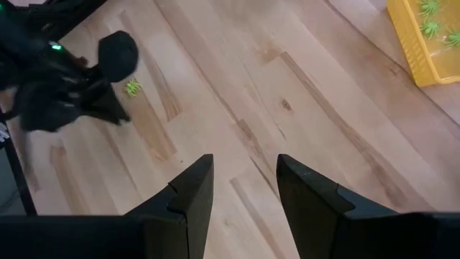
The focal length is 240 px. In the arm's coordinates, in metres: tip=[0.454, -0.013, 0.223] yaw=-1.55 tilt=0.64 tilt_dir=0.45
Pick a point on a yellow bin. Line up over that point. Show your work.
Yellow bin: at (433, 75)
Going straight down, the gripper lands at: (285, 176)
Offset right in the picture ≈ 0.161 m
Offset up in the picture ≈ 0.103 m
Picture right, in the arm's axes = (cos(yaw), sin(yaw)) = (cos(-1.55), sin(-1.55)) = (0.021, -1.000)
Picture up, in the arm's axes = (-sin(yaw), cos(yaw)) = (1.000, 0.021)
Move = offset right × picture right + offset up × picture up = 0.161 × (0.021, -1.000) + 0.103 × (1.000, 0.021) = (0.106, -0.159) m
New position = tip + move = (0.454, -0.013) + (0.106, -0.159) = (0.560, -0.172) m
Distance to move = √(0.106² + (-0.159)²) = 0.191 m
Already lined up (within 0.02 m)? 0.191 ≥ 0.02, so no
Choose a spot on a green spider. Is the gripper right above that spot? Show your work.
Green spider: at (133, 88)
Going straight down, the gripper lands at: (285, 176)
Offset right in the picture ≈ -0.242 m
Offset up in the picture ≈ 0.146 m
Picture right, in the arm's axes = (cos(yaw), sin(yaw)) = (cos(-1.55), sin(-1.55)) = (0.021, -1.000)
Picture up, in the arm's axes = (-sin(yaw), cos(yaw)) = (1.000, 0.021)
Move = offset right × picture right + offset up × picture up = -0.242 × (0.021, -1.000) + 0.146 × (1.000, 0.021) = (0.141, 0.245) m
New position = tip + move = (0.454, -0.013) + (0.141, 0.245) = (0.595, 0.232) m
Distance to move = √(0.141² + 0.245²) = 0.283 m
Lined up (within 0.02 m)? 0.283 ≥ 0.02, so no
